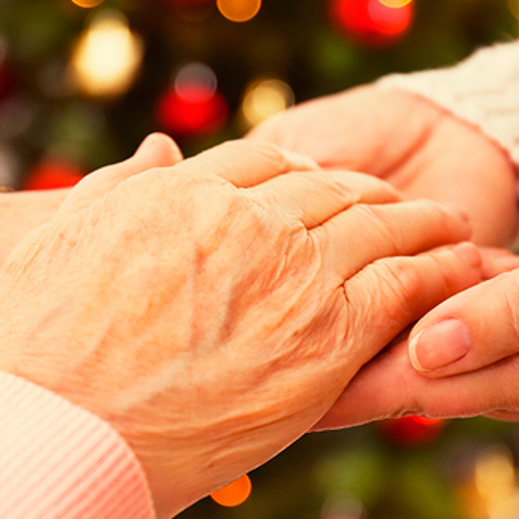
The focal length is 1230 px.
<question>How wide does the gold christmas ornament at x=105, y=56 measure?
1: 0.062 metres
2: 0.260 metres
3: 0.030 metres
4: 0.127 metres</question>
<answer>1: 0.062 metres</answer>
